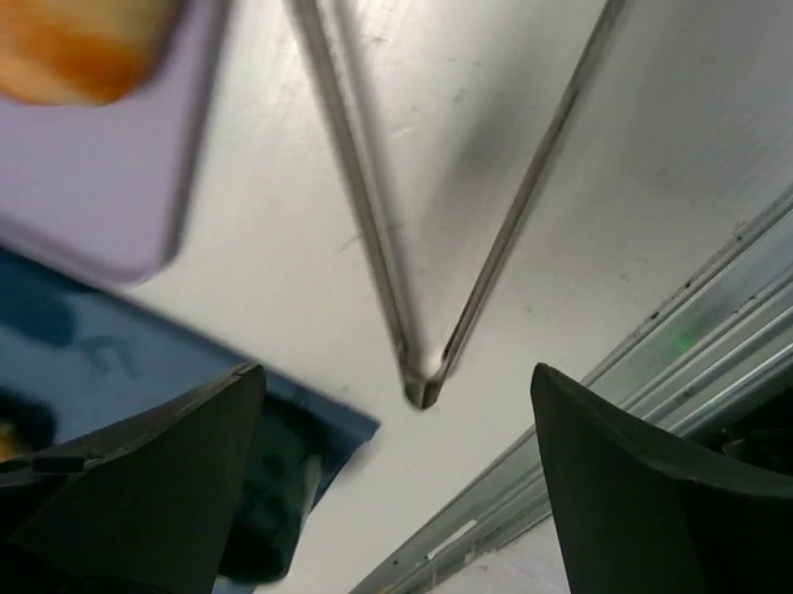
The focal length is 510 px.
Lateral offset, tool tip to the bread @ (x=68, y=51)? left by 4.5 in
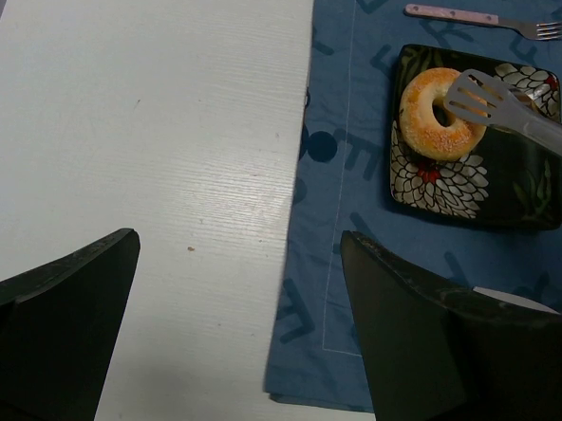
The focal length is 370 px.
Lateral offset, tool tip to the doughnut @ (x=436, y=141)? right by 7.6 in
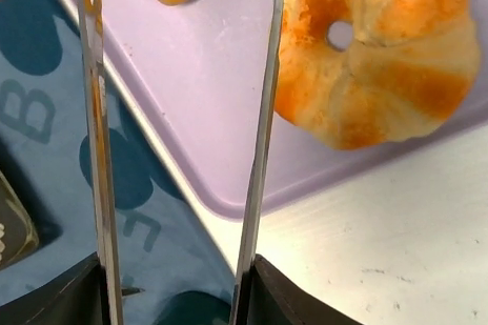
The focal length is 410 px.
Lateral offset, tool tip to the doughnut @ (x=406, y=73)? right by 4.2 in
